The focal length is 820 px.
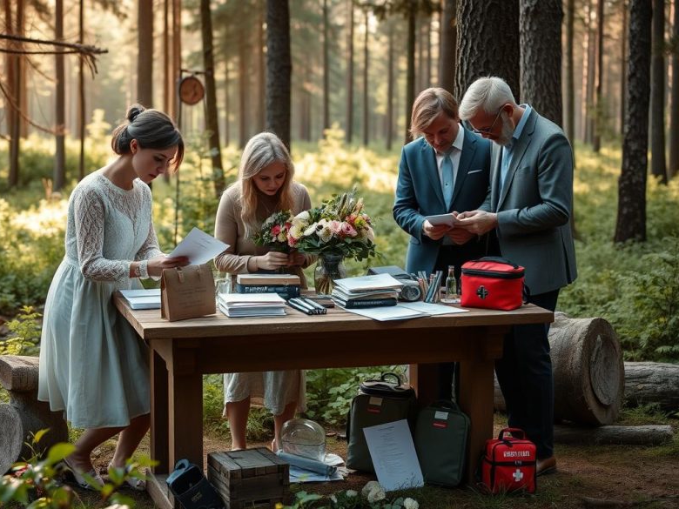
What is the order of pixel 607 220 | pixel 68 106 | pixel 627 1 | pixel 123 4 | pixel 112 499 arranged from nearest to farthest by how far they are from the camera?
pixel 112 499 → pixel 607 220 → pixel 123 4 → pixel 627 1 → pixel 68 106

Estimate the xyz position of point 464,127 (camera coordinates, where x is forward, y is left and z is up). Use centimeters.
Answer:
(496, -76, 77)

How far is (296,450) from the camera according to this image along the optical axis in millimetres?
4768

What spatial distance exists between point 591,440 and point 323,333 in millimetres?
2355

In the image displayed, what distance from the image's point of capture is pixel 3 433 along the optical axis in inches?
181

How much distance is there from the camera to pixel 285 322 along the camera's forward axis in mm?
3717

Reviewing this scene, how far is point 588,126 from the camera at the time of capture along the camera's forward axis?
1712 inches

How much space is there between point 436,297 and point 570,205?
915 mm

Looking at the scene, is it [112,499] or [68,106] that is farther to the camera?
[68,106]

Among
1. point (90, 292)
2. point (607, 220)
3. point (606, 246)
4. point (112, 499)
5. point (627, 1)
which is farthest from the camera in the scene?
point (627, 1)

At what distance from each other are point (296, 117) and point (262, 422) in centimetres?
5653

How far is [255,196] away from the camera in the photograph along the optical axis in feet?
15.1

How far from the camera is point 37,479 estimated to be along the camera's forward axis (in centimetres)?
191

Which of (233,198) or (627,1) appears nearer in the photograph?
(233,198)

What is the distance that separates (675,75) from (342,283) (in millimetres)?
19601

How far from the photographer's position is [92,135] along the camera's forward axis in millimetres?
28791

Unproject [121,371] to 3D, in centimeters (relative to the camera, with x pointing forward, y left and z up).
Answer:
(424, 114, -62)

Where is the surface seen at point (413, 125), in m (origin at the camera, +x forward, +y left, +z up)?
(4.60, -0.42, 0.73)

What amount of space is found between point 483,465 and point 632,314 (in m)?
3.59

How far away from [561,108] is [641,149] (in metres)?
5.20

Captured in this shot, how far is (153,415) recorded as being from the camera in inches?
168

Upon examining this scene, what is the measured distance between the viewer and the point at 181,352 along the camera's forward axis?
3817 mm

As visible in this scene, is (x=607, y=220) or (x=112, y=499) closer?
(x=112, y=499)
